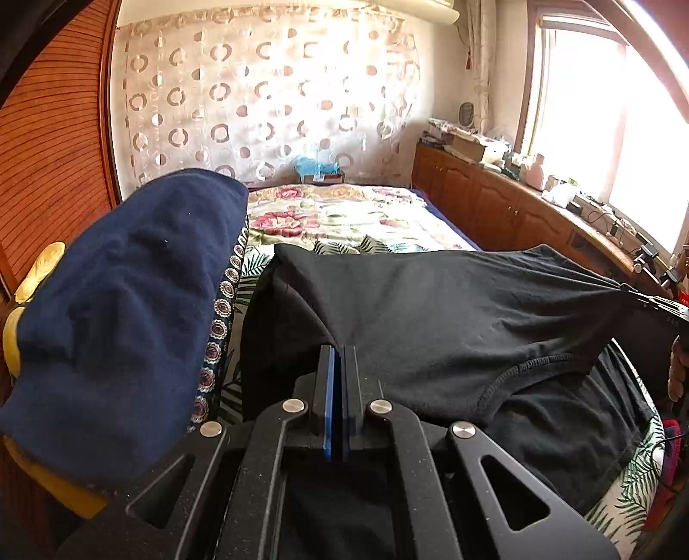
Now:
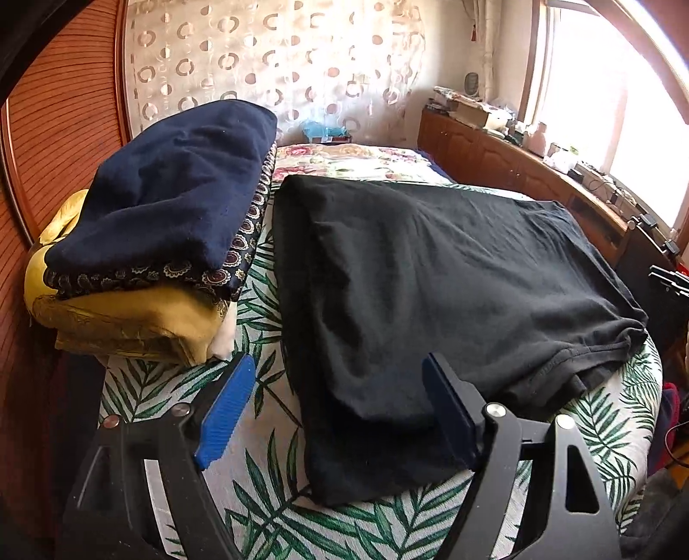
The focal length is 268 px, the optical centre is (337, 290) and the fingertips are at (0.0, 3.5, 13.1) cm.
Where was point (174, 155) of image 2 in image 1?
[103, 294]
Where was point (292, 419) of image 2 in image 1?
out of view
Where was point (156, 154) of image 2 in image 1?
[81, 289]
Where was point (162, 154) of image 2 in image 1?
[89, 291]
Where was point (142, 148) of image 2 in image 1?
[65, 283]
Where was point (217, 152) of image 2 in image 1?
[158, 280]
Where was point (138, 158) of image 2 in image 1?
[57, 304]
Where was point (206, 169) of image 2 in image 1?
[139, 325]
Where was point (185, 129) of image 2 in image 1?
[123, 234]
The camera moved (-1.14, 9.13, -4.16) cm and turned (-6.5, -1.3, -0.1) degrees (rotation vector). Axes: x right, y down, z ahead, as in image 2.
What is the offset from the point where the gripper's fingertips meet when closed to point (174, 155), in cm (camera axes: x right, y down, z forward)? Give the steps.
Same point in image 1: (103, 294)
Lens distortion: too large to triangulate
Depth ≈ 16.3 cm
Right of the camera ≈ -13.0 cm
Down from the camera ≈ -10.7 cm
From the fingertips = (right, down, depth) - fingertips = (-13.0, -10.7, 16.3) - (0.0, 3.5, 13.1) = (-13.0, -14.2, 3.2) cm
Would the fingertips close on that exact spot? no
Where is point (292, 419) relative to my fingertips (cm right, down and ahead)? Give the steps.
Same point in image 1: out of view, so can't triangulate
Depth ≈ 13.6 cm
Right of the camera ≈ -2.5 cm
Down from the camera ≈ 7.2 cm
From the fingertips = (right, down, depth) - fingertips = (-2.5, 7.2, 13.6) - (0.0, 3.5, 13.1) = (-2.5, 3.7, 0.5) cm
Would the fingertips close on that exact spot? no
